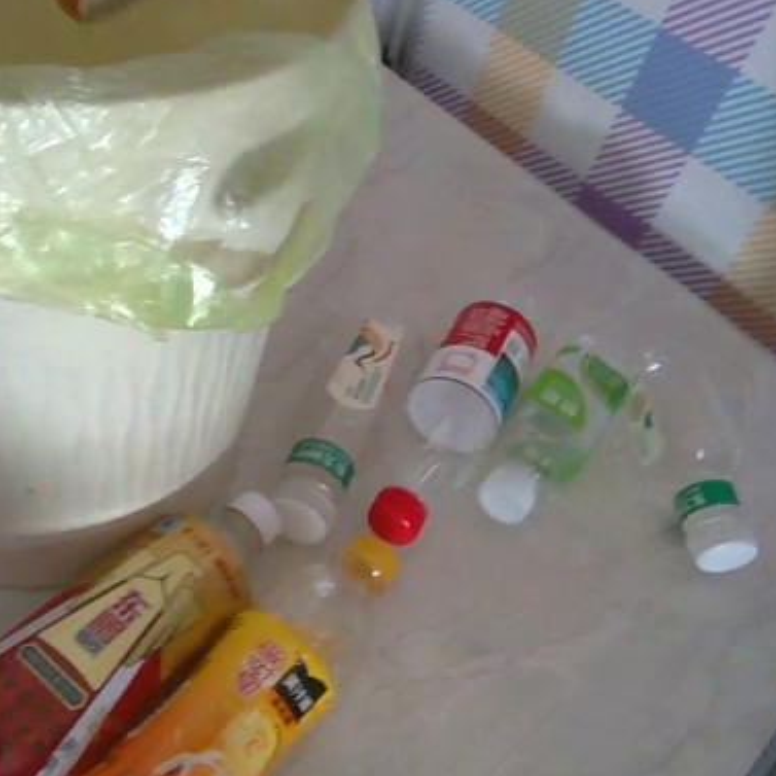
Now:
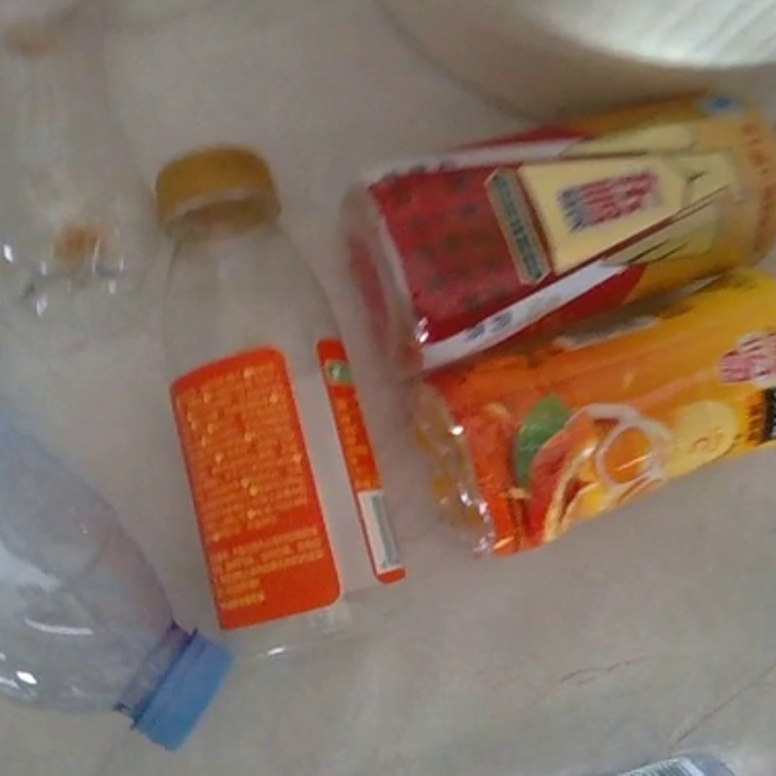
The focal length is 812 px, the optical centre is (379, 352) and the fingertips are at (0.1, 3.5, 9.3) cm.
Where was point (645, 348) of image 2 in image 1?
[182, 706]
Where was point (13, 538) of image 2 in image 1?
out of view
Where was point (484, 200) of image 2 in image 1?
[21, 669]
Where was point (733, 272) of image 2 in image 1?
[235, 618]
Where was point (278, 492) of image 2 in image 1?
out of view
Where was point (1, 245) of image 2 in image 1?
out of view
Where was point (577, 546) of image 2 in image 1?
out of view
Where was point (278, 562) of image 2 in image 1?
out of view
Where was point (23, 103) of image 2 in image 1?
out of view
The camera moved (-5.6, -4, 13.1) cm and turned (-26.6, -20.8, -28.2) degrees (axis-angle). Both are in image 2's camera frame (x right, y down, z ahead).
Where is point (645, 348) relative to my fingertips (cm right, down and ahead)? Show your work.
Match in image 1: (182, 706)
Lens distortion: small
With the camera's turn undone = (182, 706) rotated by (26.6, 20.8, 28.2) degrees = (437, 263)
Disparity in x = 437 - 645 = -208 px
Pixels from centre = 437 - 379 = 58 px
Depth = (focal length · move right - pixels from centre · move ahead) / disparity = (812 · (-5.6) - 58 · 13.1) / (-208) = (-4547.2 - 759.8) / (-208) = -5307 / (-208) = 25.5 cm
Right of the camera = (x - centre x) · depth / focal length = (645 - 379) · 25.5 / 812 = 8.4 cm
Down from the camera = (y - centre y) · depth / focal length = (348 - 352) · 25.5 / 812 = -0.1 cm
Offset = (right, down, depth) - fingertips = (8.4, -0.1, 25.5) - (0.1, 3.5, 9.3) = (8.3, -3.6, 16.2) cm
If I closed now, would that point be between the fingertips? no
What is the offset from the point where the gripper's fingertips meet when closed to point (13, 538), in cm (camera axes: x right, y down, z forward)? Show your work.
Match in image 1: out of view, so can't triangulate
Estimated depth ≈ 23.3 cm
Right of the camera = (x - centre x) · depth / focal length = (13 - 379) · 23.3 / 812 = -10.5 cm
Down from the camera = (y - centre y) · depth / focal length = (538 - 352) · 23.3 / 812 = 5.3 cm
Offset = (right, down, depth) - fingertips = (-10.5, 5.3, 23.3) - (0.1, 3.5, 9.3) = (-10.6, 1.8, 14.0) cm
If I closed now, would that point be between the fingertips? no
